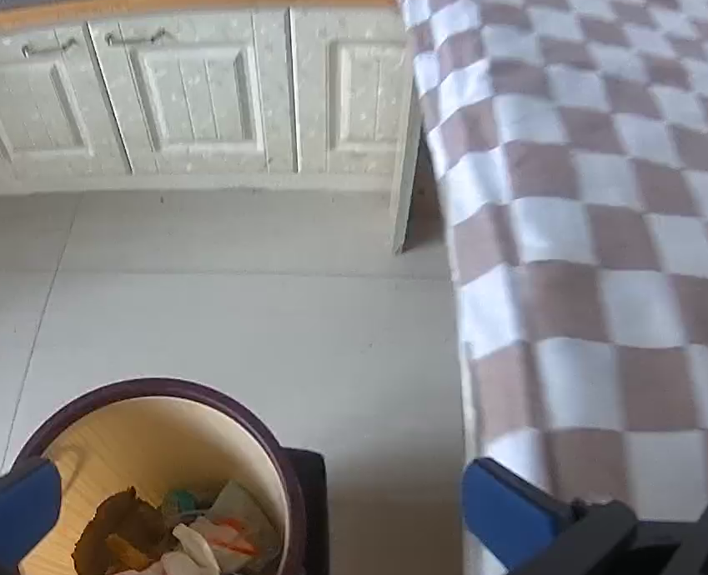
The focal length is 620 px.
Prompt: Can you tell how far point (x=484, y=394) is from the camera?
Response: approx. 0.251 m

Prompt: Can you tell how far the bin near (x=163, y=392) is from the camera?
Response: approx. 0.482 m

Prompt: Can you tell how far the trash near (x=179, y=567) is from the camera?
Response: approx. 0.516 m

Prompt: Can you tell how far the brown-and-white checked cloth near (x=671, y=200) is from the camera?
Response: approx. 0.300 m

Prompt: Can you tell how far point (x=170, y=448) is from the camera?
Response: approx. 0.564 m

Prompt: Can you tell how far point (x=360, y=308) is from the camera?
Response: approx. 1.125 m

